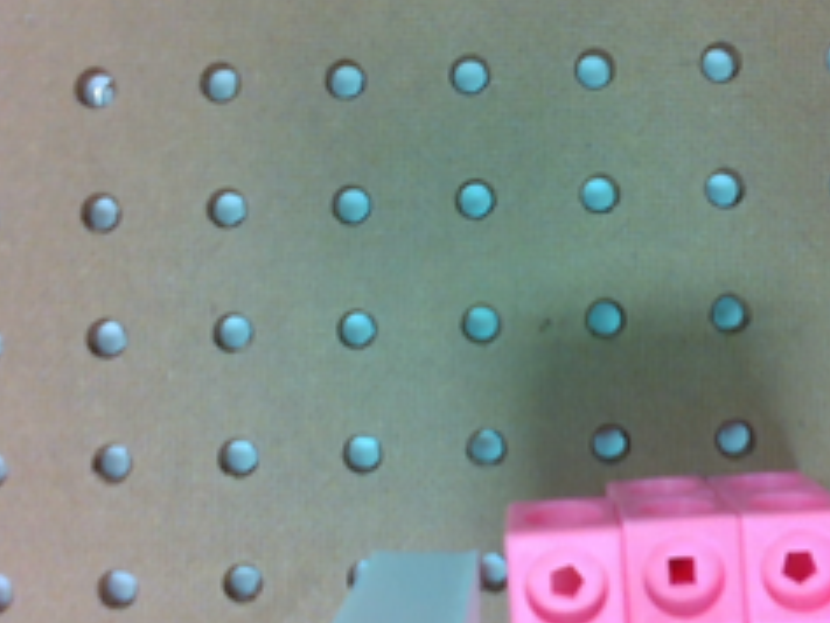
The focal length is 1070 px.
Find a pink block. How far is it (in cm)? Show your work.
Pixel: (562, 544)
Endpoints: (510, 575), (622, 569)
Size in the image = sqrt((622 - 510)^2 + (575 - 569)^2) = 112 px
Actual size ≈ 1.8 cm
Distance = focal length * actual size / size in the image = 1070 * 1.8 / 112 = 17.2 cm
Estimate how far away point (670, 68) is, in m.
0.213
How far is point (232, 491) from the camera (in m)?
0.213
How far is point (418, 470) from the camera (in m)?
0.213
